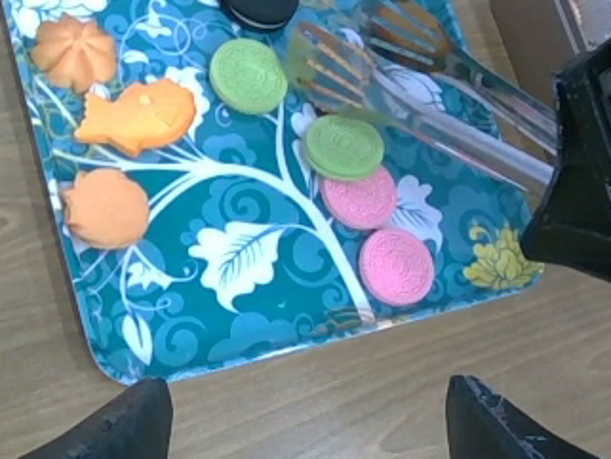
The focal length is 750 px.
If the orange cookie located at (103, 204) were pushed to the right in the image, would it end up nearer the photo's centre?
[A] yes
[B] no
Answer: [A] yes
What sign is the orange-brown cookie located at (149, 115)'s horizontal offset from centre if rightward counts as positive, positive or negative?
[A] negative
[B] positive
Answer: [A] negative
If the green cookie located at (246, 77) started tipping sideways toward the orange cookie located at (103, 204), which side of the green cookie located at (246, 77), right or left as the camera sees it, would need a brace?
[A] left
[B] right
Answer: [A] left
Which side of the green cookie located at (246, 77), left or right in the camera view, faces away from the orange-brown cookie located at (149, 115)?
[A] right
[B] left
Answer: [A] right
